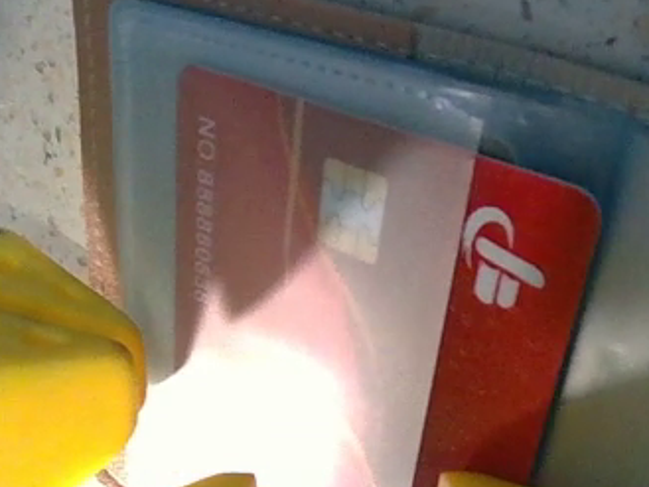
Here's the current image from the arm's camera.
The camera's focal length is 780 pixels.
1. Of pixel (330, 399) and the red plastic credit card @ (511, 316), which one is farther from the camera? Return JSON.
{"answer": "pixel (330, 399)"}
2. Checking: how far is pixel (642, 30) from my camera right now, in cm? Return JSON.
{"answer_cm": 7.2}
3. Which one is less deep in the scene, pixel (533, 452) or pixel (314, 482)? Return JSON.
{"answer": "pixel (533, 452)"}
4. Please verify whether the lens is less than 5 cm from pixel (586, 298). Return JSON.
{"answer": false}
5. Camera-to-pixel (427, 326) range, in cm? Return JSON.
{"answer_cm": 8.9}
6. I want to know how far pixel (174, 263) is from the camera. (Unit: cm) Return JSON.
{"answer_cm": 12.0}
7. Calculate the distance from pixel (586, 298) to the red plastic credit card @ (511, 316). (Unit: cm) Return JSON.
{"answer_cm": 0.8}
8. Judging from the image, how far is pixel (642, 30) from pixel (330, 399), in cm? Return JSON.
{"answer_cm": 6.0}
